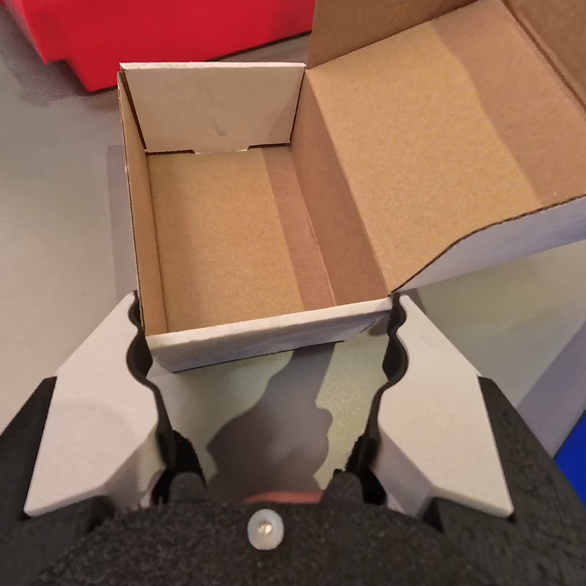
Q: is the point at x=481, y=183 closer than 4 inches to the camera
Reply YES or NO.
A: NO
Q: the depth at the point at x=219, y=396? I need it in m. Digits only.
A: 0.153
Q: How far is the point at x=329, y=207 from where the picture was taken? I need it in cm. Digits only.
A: 18.2
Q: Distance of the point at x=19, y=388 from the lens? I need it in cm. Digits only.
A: 13.4
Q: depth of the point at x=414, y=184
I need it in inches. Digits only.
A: 6.0
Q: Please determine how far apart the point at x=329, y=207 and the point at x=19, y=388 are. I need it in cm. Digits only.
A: 18.5
